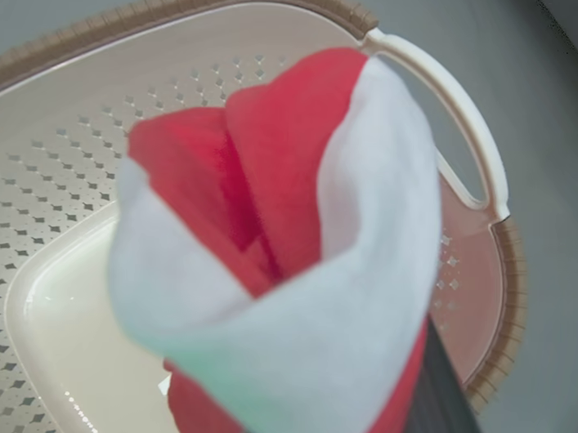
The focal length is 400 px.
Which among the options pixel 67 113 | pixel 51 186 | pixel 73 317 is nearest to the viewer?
pixel 67 113

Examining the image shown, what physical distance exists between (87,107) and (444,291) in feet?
0.685

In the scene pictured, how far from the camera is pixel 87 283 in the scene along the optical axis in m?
0.309

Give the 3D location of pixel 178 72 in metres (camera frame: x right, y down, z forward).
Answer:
(-0.058, -0.078, 0.226)

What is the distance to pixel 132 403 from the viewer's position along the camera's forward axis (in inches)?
11.61

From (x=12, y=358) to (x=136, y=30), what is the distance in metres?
0.232

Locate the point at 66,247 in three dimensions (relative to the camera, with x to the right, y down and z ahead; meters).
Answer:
(-0.150, 0.021, 0.306)

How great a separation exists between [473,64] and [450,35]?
0.038 m

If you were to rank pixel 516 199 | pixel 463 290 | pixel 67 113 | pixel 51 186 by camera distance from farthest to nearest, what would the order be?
1. pixel 516 199
2. pixel 51 186
3. pixel 67 113
4. pixel 463 290

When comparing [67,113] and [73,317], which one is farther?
[73,317]

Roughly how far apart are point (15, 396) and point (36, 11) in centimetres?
29.1

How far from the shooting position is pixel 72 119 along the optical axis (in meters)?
0.225

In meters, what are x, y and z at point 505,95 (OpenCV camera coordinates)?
(0.216, -0.122, 0.366)

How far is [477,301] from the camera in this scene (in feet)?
0.593

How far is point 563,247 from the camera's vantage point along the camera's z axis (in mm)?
337

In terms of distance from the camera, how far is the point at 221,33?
209 millimetres

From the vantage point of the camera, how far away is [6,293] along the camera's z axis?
300mm

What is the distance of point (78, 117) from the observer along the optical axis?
0.227m

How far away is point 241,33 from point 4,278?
0.224 m

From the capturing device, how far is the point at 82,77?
0.205 m

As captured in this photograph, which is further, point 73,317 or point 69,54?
point 73,317

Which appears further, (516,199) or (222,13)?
(516,199)

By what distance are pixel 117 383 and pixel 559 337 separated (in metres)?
0.356
